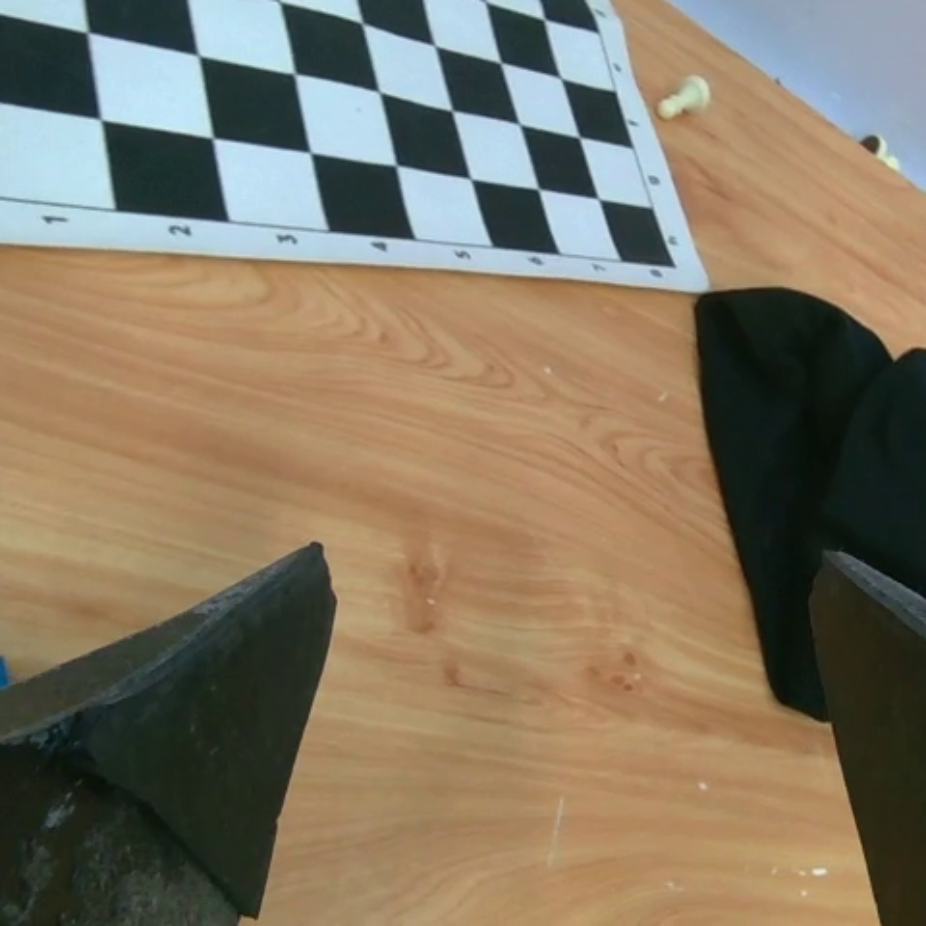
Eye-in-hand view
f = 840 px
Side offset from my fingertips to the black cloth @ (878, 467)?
right: 141 millimetres
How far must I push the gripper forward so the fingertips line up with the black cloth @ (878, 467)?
166 millimetres
